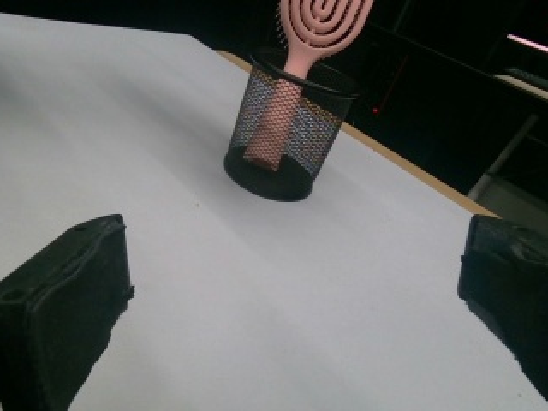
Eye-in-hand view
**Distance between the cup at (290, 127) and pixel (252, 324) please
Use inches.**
5.8

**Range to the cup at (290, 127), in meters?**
0.277

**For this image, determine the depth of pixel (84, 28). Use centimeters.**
51.0

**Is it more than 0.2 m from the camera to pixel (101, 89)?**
Yes.

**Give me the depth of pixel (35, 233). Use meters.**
0.199

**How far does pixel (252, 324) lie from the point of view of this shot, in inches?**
7.8

